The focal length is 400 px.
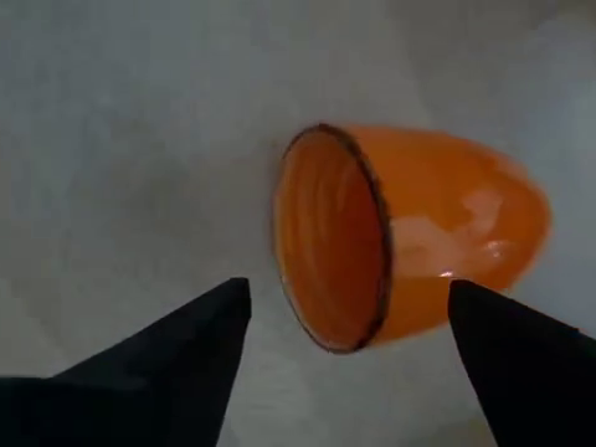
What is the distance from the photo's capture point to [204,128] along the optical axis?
0.576 ft

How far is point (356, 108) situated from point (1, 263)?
0.540 feet

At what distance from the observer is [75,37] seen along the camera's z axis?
15.8cm

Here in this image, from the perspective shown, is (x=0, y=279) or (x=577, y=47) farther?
(x=577, y=47)

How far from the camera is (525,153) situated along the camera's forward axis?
0.758 feet

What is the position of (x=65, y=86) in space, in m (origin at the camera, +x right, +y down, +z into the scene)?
(-0.091, -0.053, 0.159)

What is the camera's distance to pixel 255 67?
0.18m

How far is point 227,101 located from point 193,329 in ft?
0.42

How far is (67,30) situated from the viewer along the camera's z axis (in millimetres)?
157

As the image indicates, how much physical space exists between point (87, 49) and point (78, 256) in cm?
8.2

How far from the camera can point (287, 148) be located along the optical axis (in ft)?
0.61

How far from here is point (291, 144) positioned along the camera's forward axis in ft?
0.60

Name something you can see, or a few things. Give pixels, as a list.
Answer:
- mug [410, 253]

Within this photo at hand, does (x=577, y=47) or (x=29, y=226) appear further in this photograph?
(x=577, y=47)

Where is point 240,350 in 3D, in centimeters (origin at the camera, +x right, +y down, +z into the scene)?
(-1.4, 3.0, 9.7)

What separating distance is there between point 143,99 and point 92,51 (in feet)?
0.08

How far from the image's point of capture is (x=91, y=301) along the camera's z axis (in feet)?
0.56
